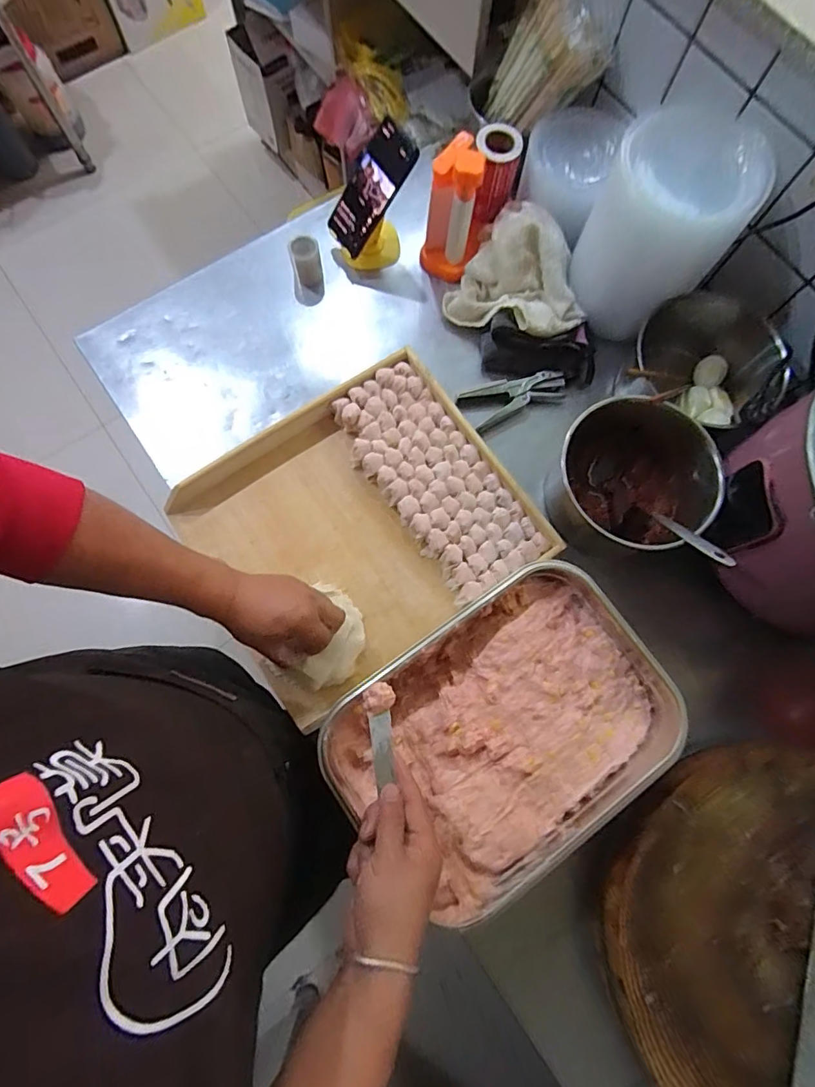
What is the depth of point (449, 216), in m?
0.665
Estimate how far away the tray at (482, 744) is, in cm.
55.1
